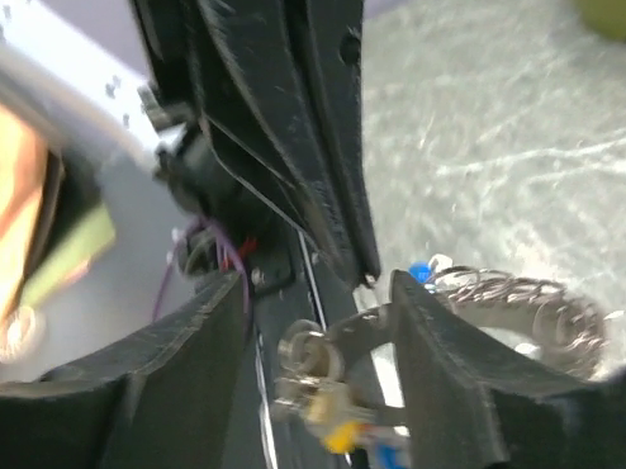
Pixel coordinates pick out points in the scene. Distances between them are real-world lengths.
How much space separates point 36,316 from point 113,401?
0.650 meters

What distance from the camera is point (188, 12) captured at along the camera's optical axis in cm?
13.9

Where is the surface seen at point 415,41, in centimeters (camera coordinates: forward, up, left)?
(61.6, 24.4, -12.9)

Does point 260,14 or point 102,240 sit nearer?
point 260,14

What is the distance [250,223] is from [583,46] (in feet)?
1.286

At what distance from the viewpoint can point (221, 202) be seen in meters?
0.483

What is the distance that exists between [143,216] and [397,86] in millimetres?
365

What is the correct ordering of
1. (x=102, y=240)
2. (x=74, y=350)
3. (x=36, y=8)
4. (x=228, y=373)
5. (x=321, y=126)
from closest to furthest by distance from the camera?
(x=228, y=373)
(x=321, y=126)
(x=36, y=8)
(x=74, y=350)
(x=102, y=240)

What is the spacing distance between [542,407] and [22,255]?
0.791m

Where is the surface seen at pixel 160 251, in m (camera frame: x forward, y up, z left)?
(0.611, -0.020, 0.184)

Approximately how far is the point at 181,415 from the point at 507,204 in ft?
1.335

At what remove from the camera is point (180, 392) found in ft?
0.290

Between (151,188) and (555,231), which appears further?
(151,188)

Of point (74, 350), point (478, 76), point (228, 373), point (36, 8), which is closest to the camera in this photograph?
point (228, 373)

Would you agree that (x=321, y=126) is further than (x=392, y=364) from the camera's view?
No

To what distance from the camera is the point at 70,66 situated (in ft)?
1.331

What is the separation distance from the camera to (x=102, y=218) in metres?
0.699

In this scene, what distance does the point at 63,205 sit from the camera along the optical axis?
2.359 feet

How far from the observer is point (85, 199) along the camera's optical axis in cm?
72.0

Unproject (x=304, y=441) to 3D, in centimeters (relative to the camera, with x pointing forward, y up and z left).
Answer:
(40.9, -16.8, 0.6)

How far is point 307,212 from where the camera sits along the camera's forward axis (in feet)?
0.579

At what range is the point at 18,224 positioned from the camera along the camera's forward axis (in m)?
0.738

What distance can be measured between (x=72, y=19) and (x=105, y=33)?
0.041m
